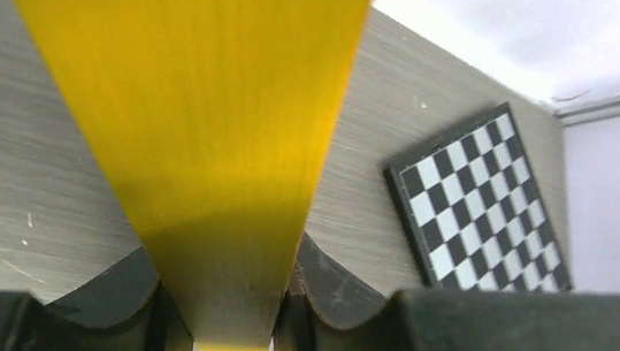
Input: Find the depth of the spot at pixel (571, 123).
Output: The spot at pixel (571, 123) is at a depth of 979 mm.
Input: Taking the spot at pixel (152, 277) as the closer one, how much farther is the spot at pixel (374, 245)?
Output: The offset in depth of the spot at pixel (374, 245) relative to the spot at pixel (152, 277) is 519 mm.
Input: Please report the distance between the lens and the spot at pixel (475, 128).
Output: From the lens, the spot at pixel (475, 128) is about 747 mm away.
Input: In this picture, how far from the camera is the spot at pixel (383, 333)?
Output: The spot at pixel (383, 333) is at a depth of 42 mm.
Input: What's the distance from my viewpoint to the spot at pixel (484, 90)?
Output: Looking through the camera, the spot at pixel (484, 90) is about 816 mm away.
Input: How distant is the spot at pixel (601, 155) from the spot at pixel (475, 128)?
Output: The distance from the spot at pixel (475, 128) to the spot at pixel (601, 155) is 324 mm.
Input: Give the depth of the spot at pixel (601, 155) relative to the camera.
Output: Relative to the camera, the spot at pixel (601, 155) sits at a depth of 932 mm.
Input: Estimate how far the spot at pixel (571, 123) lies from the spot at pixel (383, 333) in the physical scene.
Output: The distance of the spot at pixel (383, 333) from the spot at pixel (571, 123) is about 1052 mm.
